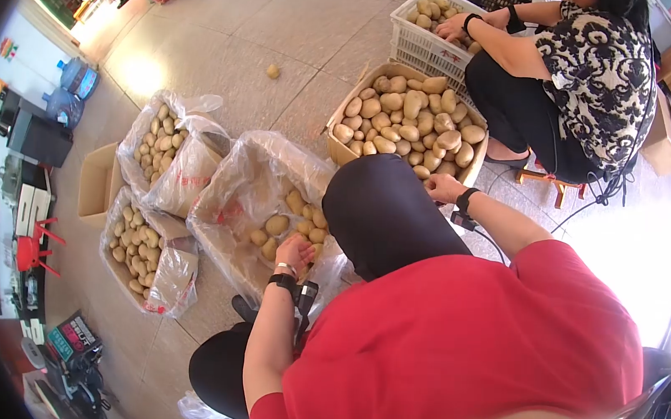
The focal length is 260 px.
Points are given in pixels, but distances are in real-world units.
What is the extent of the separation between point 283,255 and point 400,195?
0.309m

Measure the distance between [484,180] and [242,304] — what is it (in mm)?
960

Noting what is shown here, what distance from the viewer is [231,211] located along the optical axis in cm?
84.2

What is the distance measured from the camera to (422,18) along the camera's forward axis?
0.649 m

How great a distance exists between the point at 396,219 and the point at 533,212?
778 millimetres

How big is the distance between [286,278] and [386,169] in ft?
0.954

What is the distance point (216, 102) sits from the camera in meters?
0.804

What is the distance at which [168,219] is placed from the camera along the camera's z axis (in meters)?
0.766

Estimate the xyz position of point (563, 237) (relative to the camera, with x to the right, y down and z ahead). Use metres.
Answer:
(0.921, 0.127, 0.728)

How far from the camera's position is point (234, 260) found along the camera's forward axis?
65.9 cm

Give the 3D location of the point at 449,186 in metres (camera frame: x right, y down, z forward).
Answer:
(0.261, -0.051, 0.546)

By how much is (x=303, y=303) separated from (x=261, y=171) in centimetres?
48.8

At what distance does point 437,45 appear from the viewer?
64.4cm

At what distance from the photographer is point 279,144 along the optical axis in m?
0.679

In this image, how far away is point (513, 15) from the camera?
1.564ft

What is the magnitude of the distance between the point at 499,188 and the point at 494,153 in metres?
0.129

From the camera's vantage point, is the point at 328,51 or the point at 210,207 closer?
the point at 210,207

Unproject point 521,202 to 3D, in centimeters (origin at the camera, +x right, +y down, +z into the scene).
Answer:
(69.3, -1.8, 77.2)

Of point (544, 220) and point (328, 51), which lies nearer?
point (544, 220)

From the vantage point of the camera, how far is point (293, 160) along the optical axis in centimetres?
65.1
